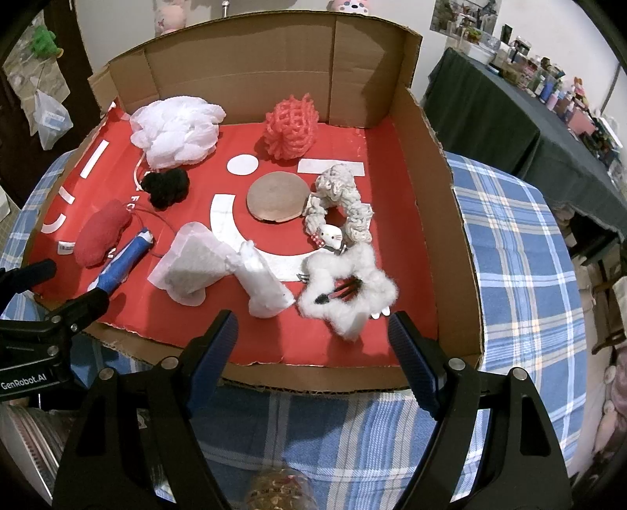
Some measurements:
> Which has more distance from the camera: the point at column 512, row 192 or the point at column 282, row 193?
point at column 512, row 192
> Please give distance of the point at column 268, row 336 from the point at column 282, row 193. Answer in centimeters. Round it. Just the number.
11
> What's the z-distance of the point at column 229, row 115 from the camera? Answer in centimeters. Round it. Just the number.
25
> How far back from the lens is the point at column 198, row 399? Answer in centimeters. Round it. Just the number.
6
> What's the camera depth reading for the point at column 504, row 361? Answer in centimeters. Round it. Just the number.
14
